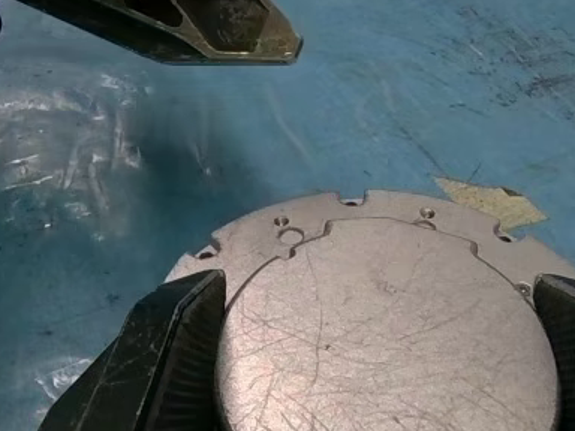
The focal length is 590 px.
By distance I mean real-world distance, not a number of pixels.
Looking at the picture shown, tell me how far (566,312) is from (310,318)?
0.130 feet

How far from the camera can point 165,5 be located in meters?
0.111

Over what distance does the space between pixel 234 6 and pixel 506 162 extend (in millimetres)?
122

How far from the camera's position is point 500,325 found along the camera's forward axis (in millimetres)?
93

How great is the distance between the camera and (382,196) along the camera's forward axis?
125mm

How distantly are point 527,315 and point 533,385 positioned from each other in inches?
0.52

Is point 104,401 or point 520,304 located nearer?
point 104,401

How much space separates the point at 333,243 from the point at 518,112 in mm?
142

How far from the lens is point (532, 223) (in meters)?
0.178

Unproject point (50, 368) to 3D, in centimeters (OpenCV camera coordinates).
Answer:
(-5.4, 3.5, 13.5)

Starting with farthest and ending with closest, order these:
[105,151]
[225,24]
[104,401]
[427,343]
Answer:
[105,151]
[225,24]
[427,343]
[104,401]

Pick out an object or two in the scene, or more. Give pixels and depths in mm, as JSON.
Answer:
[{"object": "motor housing", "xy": [384, 395], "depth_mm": 84}]

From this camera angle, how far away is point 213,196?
0.582 ft

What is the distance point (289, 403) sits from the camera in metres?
0.084

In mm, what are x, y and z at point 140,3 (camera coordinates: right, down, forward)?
(-27, -39, 111)

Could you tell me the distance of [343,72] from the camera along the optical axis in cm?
22.9

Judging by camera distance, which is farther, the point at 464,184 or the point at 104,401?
the point at 464,184

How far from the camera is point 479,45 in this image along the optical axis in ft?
0.822
